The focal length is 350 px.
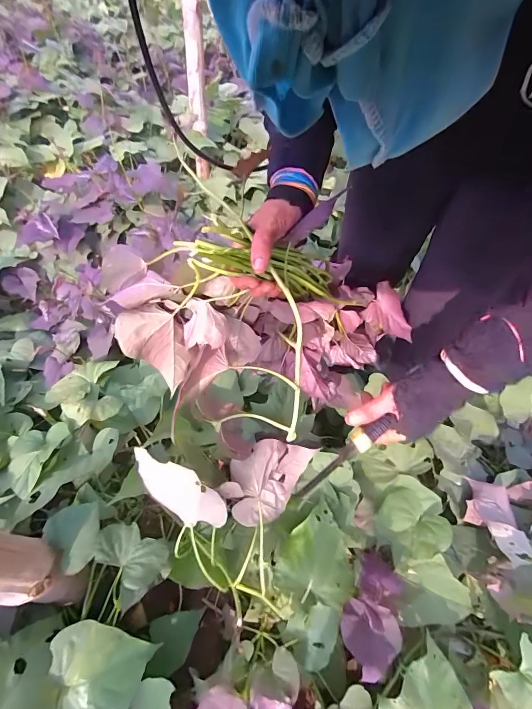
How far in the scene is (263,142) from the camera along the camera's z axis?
3.851 feet

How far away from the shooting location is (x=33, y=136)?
42.92 inches

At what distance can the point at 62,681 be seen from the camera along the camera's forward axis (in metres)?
0.402

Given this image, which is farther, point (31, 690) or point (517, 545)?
point (517, 545)

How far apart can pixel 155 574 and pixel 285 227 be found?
1.537 feet

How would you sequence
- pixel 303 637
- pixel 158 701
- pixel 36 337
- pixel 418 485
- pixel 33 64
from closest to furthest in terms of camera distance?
pixel 158 701, pixel 303 637, pixel 418 485, pixel 36 337, pixel 33 64

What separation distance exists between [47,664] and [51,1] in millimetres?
2395

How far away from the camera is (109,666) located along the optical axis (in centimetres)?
41.4

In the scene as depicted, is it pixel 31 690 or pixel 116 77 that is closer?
pixel 31 690

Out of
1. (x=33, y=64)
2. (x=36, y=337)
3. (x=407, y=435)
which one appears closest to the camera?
(x=407, y=435)

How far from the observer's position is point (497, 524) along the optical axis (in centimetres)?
56.6

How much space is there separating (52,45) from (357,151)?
1.910 meters

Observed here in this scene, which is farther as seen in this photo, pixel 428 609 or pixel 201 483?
pixel 428 609

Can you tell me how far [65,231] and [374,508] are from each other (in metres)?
1.005

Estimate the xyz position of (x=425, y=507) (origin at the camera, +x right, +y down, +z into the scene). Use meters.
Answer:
(0.244, 0.234, 0.529)

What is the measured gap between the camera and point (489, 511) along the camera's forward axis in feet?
1.998

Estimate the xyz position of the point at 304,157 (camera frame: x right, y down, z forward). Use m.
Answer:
(0.040, -0.206, 0.362)

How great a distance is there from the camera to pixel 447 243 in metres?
0.517

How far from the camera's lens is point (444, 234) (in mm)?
518

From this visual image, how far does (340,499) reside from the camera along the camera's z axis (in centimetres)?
57.4

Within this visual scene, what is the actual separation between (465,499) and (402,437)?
14.37 inches

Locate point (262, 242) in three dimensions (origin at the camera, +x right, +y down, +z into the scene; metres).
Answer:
(-0.003, -0.111, 0.341)

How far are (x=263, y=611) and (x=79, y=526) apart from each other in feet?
1.001
